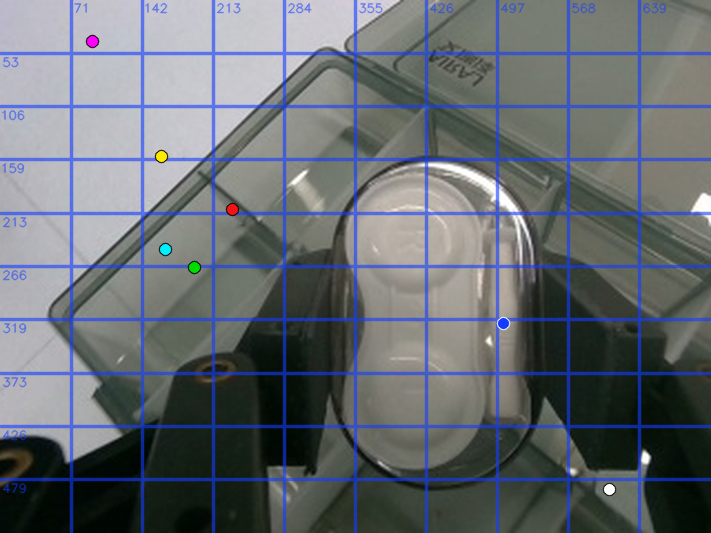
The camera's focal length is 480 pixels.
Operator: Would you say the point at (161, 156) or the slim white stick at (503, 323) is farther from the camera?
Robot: point at (161, 156)
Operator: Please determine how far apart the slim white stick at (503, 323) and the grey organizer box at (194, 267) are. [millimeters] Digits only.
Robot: 148
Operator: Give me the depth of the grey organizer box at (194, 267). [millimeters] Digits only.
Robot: 199
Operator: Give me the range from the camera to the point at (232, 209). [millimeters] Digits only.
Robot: 206
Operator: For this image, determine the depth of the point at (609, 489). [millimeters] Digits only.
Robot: 137
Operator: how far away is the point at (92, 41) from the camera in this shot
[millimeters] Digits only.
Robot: 266
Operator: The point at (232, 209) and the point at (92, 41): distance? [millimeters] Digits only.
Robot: 144
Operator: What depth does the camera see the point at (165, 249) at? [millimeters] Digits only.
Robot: 205
